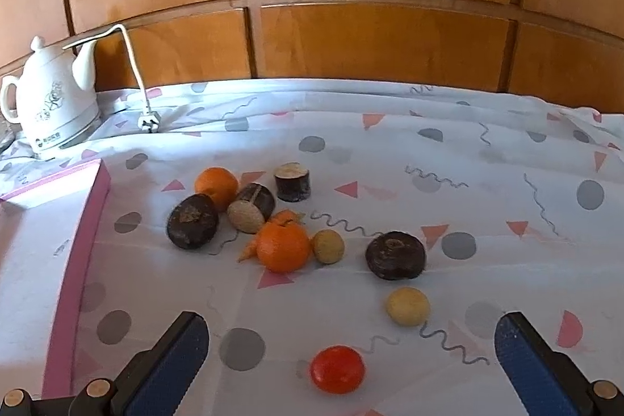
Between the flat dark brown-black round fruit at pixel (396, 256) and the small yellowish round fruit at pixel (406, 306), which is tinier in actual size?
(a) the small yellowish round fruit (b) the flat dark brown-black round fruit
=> (a) the small yellowish round fruit
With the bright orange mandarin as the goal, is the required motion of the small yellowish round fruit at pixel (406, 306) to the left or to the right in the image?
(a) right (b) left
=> (b) left
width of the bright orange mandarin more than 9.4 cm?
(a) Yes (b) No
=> (b) No
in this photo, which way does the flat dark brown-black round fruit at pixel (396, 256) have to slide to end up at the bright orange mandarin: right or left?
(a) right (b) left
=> (b) left
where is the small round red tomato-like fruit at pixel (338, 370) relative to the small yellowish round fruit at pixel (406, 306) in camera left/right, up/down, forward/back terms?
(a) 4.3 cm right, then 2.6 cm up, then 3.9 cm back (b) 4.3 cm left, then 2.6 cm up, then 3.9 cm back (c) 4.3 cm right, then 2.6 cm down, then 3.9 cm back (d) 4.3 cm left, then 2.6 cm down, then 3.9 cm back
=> (d) 4.3 cm left, then 2.6 cm down, then 3.9 cm back
